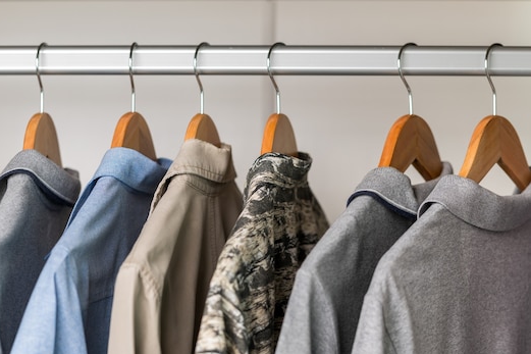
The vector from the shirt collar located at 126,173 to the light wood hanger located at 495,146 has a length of 0.36 m.
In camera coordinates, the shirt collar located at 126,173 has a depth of 1.21 m.
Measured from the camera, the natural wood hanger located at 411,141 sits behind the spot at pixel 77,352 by 0.18 m.
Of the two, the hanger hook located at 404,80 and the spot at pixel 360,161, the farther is the spot at pixel 360,161.
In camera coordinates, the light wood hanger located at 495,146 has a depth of 1.25 m.
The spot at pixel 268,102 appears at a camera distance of 1.71 m.
